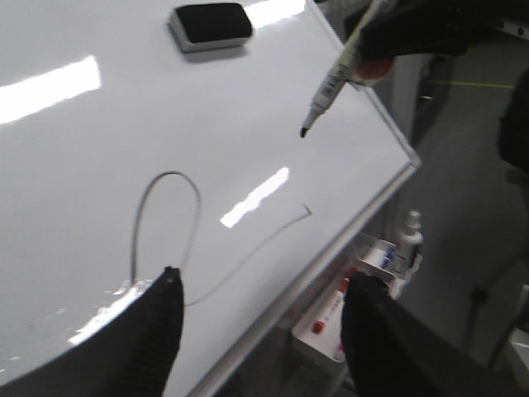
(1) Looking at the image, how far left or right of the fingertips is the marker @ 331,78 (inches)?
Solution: 1.9 in right
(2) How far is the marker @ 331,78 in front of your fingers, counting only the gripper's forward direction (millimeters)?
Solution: 193 mm
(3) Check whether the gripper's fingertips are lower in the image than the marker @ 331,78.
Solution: yes
